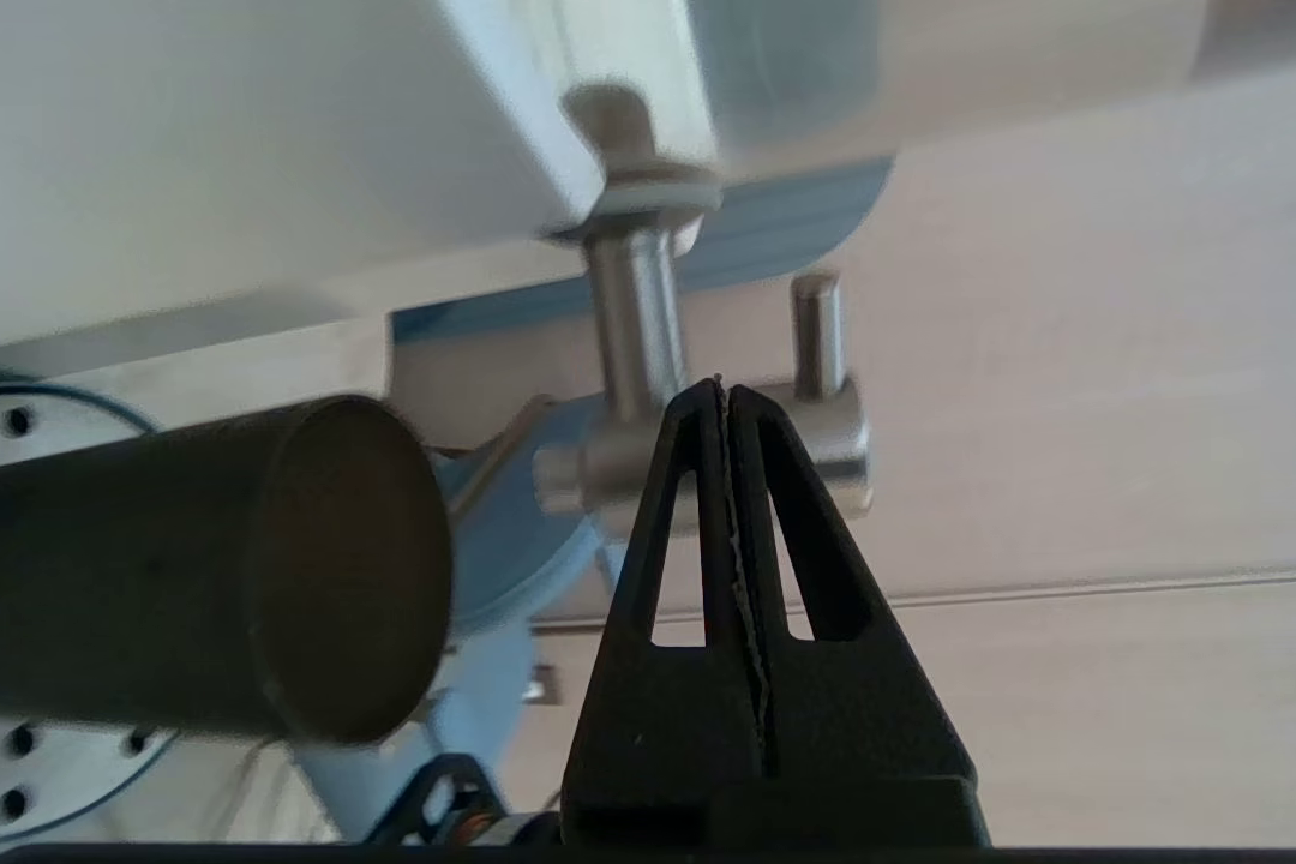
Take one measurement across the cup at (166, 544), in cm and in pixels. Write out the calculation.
Actual size ≈ 6.6 cm
Edges: (166, 431), (166, 729)
Size in the image = 729 − 431 = 298 px
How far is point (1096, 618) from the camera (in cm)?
106.7
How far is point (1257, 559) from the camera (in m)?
0.991
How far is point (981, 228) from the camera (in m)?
0.948
